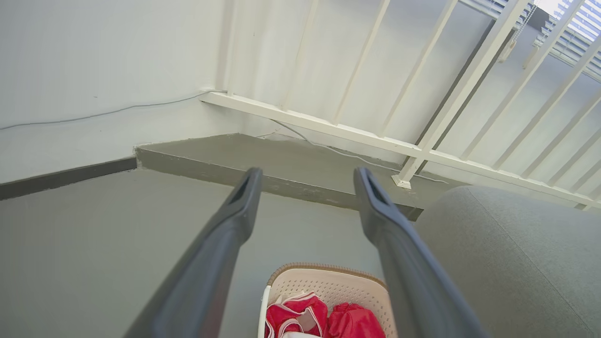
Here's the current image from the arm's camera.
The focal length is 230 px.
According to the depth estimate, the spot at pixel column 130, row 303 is 17.3 in from the camera.
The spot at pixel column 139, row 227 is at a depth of 22.4 in.
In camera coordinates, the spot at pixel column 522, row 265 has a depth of 16.5 in.
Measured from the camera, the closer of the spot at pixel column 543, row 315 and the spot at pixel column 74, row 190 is the spot at pixel column 543, row 315.
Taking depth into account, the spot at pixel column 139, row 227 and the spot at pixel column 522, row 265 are 33.3 in apart.
